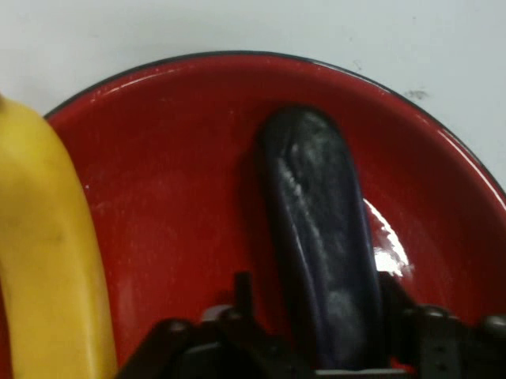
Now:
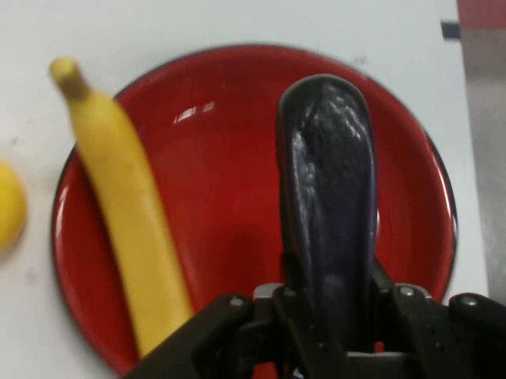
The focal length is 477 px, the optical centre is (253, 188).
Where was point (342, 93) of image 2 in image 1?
moved
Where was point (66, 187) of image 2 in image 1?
out of view
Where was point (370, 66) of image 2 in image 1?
[430, 106]
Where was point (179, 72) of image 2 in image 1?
[158, 83]
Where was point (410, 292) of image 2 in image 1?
on the gripper
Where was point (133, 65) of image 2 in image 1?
[93, 59]
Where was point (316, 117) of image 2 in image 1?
moved
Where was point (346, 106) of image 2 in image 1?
moved
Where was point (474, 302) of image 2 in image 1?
on the gripper
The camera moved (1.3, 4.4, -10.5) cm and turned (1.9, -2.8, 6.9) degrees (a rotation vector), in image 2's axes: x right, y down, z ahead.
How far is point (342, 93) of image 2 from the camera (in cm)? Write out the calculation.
Match in image 1: it moved, so can't triangulate
Depth: about 16.5 cm
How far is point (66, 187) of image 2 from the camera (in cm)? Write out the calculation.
Match in image 1: out of view, so can't triangulate
Depth: about 29.5 cm
